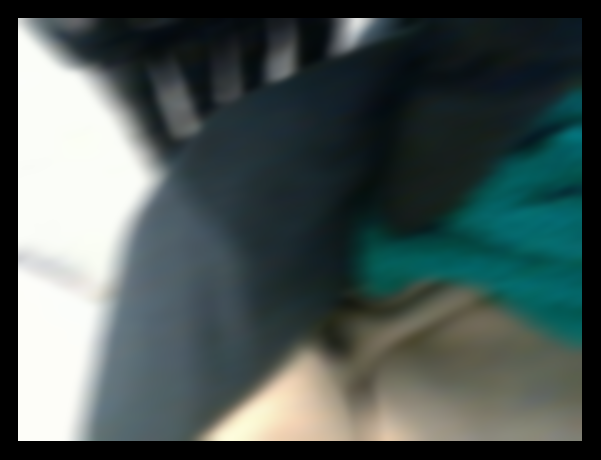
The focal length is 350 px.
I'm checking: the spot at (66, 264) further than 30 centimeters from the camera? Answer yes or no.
yes
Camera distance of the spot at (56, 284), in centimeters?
43 centimeters
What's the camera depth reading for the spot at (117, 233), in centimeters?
47 centimeters
